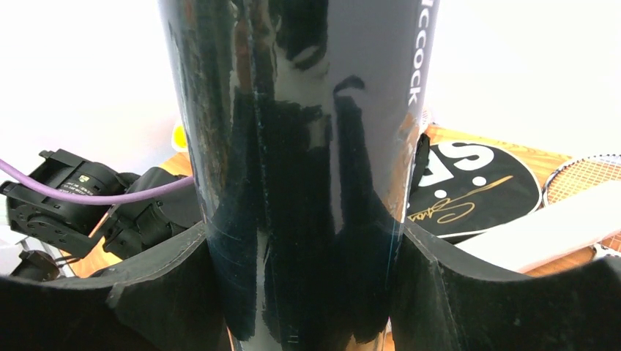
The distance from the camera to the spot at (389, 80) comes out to 62 millimetres.
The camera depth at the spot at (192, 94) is 66 millimetres.
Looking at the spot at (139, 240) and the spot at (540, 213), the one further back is the spot at (540, 213).
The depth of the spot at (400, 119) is 69 millimetres.
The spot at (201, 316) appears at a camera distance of 96 millimetres.
